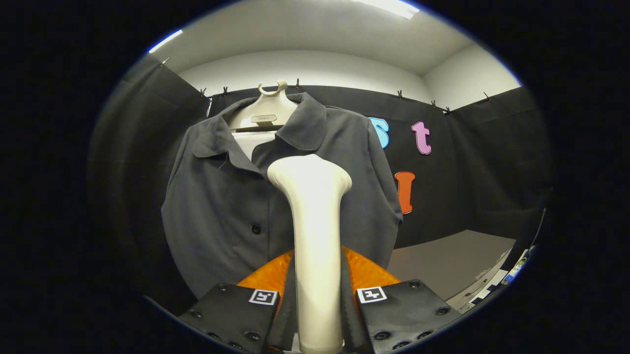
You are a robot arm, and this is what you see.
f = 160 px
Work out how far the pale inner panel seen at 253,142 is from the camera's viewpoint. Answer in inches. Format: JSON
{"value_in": 10.0}

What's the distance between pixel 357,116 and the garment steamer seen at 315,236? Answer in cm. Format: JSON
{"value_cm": 28.4}

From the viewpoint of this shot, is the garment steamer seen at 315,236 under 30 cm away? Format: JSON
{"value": true}

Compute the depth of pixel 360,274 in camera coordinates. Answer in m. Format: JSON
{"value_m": 0.091}

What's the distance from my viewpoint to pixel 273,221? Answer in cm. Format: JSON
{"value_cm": 23.5}

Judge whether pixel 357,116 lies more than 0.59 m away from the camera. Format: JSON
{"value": false}

